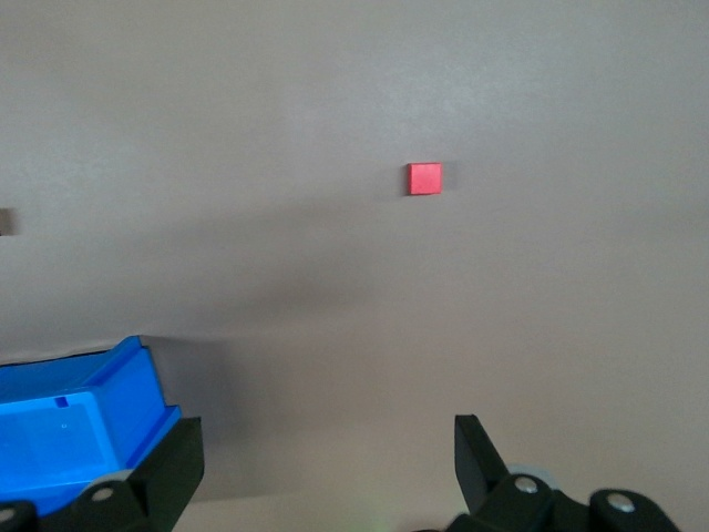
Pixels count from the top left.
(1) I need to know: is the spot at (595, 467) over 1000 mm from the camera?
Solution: no
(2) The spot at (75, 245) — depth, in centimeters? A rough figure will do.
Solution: around 56 cm
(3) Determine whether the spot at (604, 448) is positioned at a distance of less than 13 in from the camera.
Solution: no
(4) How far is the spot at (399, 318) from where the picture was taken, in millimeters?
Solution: around 577 mm
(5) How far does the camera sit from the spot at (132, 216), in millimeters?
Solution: around 549 mm
